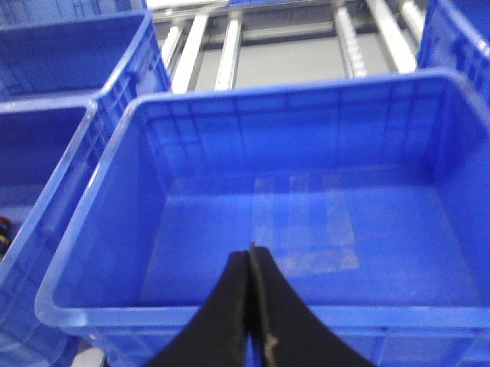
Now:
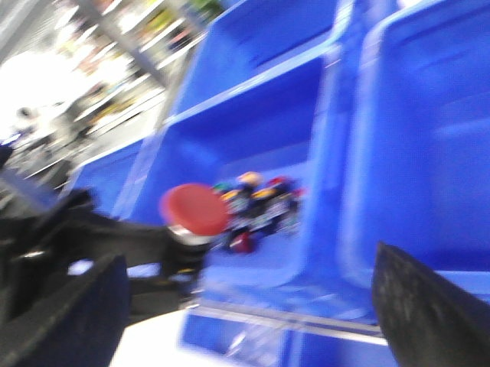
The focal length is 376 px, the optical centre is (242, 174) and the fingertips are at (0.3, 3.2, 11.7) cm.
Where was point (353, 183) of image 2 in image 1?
[71, 229]
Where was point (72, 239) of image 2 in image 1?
out of view
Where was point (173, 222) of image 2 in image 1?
out of view
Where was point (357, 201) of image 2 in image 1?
[67, 245]
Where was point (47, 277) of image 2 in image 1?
out of view
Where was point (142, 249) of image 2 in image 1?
out of view
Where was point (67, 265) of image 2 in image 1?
out of view
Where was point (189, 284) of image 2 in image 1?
out of view
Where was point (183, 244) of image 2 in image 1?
out of view
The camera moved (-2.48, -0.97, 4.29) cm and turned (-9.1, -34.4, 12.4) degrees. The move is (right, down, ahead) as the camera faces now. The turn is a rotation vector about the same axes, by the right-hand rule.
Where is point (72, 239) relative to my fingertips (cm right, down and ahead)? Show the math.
Match in image 1: out of view, so can't triangulate
Depth by eye ≈ 24.0 cm
Right of the camera = (x - centre x) · depth / focal length = (72 - 242) · 24.0 / 376 = -10.9 cm
Down from the camera = (y - centre y) · depth / focal length = (239 - 174) · 24.0 / 376 = 4.1 cm
Offset = (right, down, depth) - fingertips = (-10.9, 4.1, 24.0) - (0.3, 3.2, 11.7) = (-11.2, 0.9, 12.3) cm
Is that point where the fingertips would close? no
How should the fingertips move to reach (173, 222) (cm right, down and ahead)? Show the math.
Match in image 1: out of view, so can't triangulate
Depth by eye ≈ 19.7 cm
Right of the camera = (x - centre x) · depth / focal length = (173 - 242) · 19.7 / 376 = -3.6 cm
Down from the camera = (y - centre y) · depth / focal length = (222 - 174) · 19.7 / 376 = 2.5 cm
Offset = (right, down, depth) - fingertips = (-3.6, 2.5, 19.7) - (0.3, 3.2, 11.7) = (-3.9, -0.7, 8.0) cm
Is that point where the fingertips would close? no
